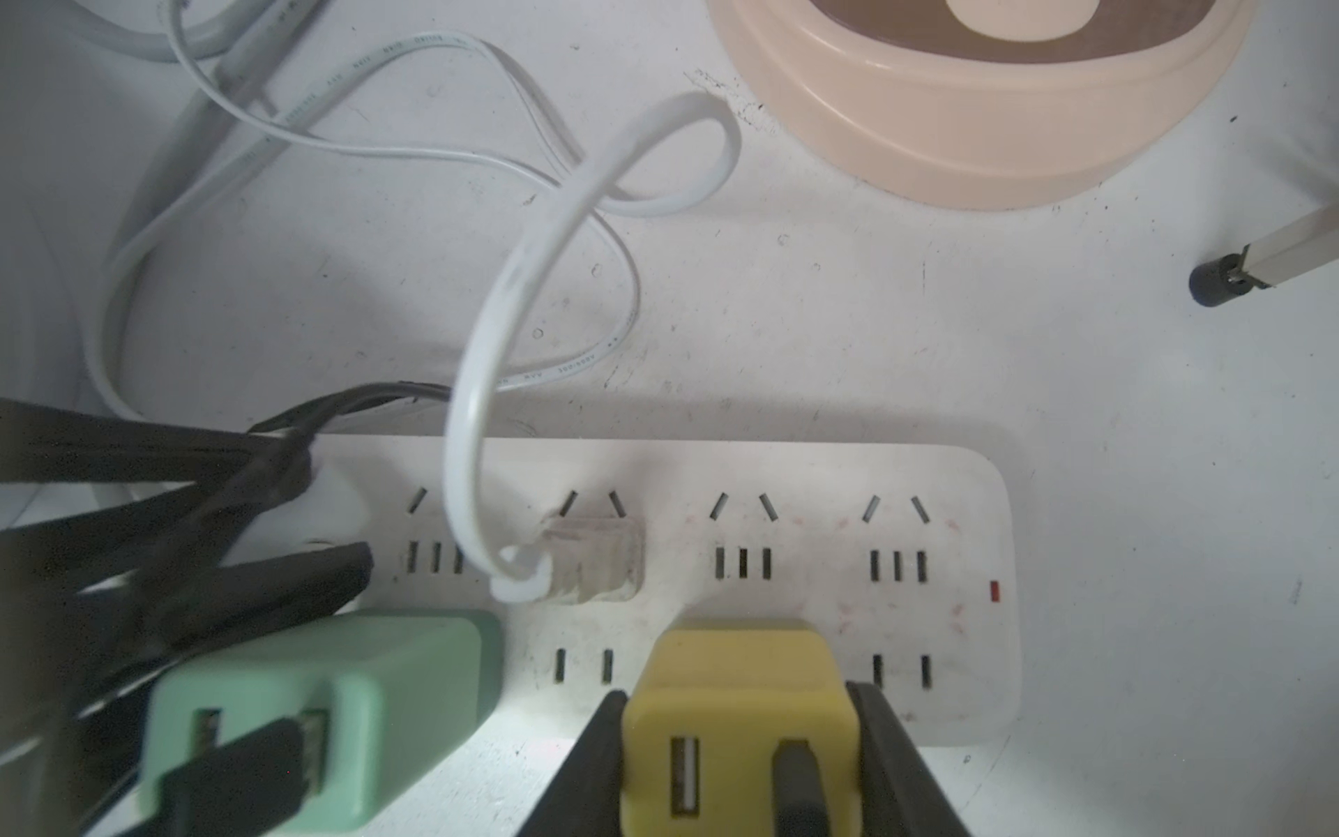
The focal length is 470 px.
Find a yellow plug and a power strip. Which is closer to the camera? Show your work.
Yellow plug: pixel (741, 687), depth ≈ 8.7 cm
Power strip: pixel (858, 538), depth ≈ 13.7 cm
Compare the depths: 8.7 < 13.7
Closer: yellow plug
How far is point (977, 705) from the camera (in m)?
0.13
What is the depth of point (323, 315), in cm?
17.1
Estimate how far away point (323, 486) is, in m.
0.14
